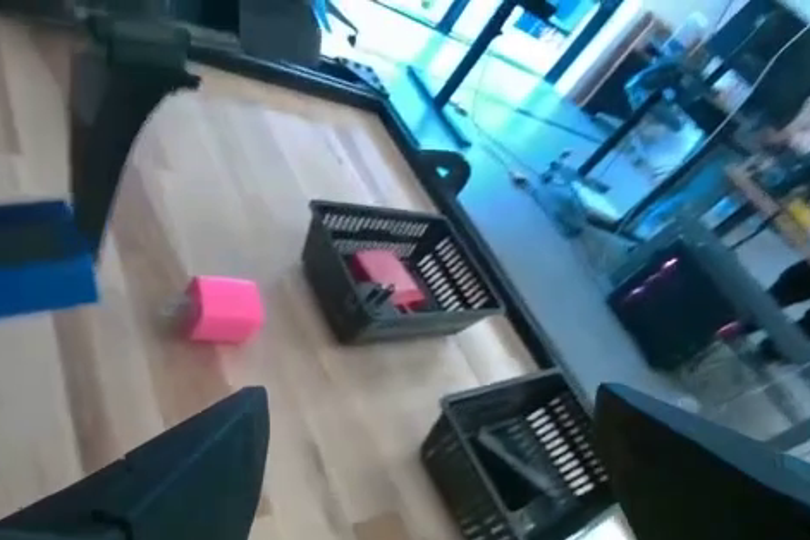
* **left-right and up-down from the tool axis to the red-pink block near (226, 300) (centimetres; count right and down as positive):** (-11, 6)
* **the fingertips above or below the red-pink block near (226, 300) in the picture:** below
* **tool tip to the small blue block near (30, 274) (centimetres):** 13
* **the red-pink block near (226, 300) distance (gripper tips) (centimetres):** 26
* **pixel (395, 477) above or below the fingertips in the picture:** below
